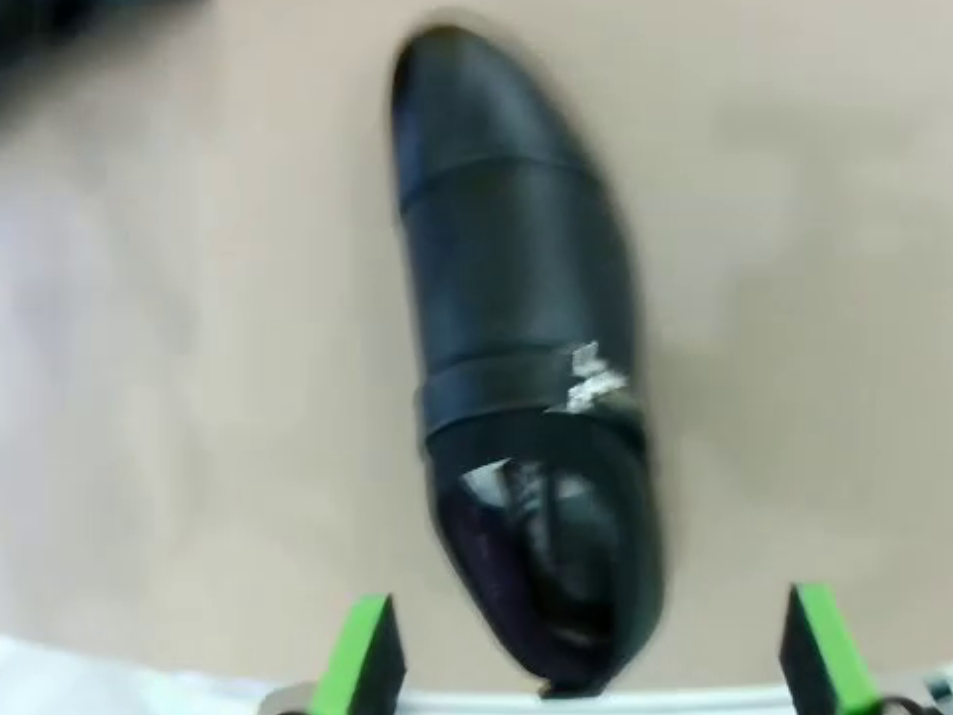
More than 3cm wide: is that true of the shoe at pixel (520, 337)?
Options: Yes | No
Yes
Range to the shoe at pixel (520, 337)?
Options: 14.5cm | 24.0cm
24.0cm
